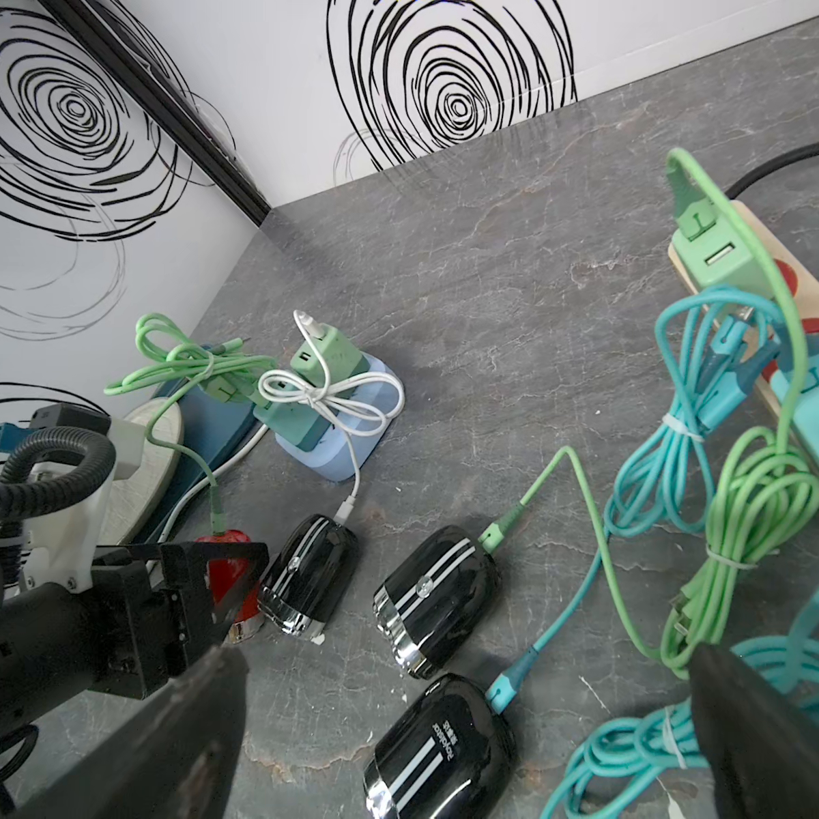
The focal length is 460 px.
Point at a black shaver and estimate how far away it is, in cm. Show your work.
Position in the image: (435, 598)
Edges: (397, 568), (470, 632)
Apparent size = sqrt((470 - 397)^2 + (632 - 568)^2) = 97 px
True size: about 5.4 cm
Depth = focal length * true size / apparent size = 460 * 5.4 / 97 = 25.6 cm
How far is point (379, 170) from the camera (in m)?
0.636
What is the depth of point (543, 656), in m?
0.234
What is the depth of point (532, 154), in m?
0.468
